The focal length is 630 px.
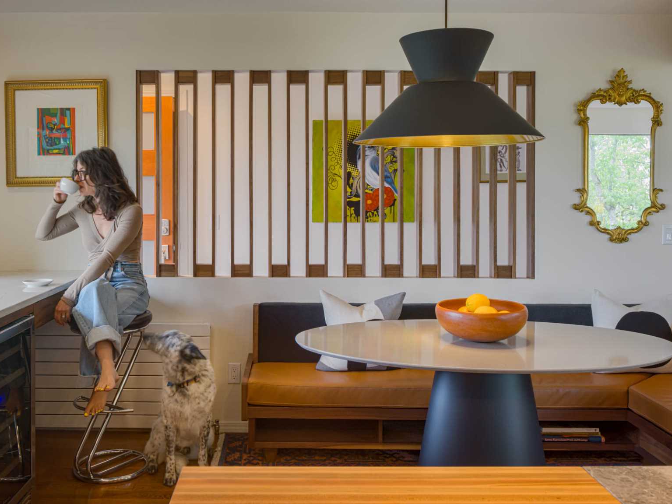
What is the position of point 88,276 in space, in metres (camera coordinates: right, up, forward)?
(-1.14, -0.11, 2.88)

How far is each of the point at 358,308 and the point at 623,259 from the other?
1.62 m

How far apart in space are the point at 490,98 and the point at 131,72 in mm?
2319

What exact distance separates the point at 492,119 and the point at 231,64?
6.72ft

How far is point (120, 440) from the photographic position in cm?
349

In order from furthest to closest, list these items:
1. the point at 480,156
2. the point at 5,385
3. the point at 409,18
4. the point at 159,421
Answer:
1. the point at 480,156
2. the point at 409,18
3. the point at 159,421
4. the point at 5,385

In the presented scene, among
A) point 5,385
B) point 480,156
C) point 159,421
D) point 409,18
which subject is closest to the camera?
point 5,385

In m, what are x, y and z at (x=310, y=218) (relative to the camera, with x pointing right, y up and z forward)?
(-0.18, 0.23, 4.30)

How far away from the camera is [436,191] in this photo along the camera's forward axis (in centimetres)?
373

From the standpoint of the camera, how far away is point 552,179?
3.71 metres

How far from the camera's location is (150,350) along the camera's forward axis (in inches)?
126

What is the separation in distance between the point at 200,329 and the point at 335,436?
38.9 inches

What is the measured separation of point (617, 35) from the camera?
368 centimetres

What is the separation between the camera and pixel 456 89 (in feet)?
6.85

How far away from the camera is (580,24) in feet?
12.0

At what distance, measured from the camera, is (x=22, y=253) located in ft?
12.0

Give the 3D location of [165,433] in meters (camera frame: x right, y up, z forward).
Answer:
(-0.80, -0.86, 2.97)

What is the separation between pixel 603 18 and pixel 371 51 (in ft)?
4.42

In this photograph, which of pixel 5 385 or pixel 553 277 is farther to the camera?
pixel 553 277

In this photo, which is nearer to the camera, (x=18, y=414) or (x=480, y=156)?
(x=18, y=414)

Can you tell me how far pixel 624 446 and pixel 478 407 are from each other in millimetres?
1517

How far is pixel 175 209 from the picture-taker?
3.65 meters
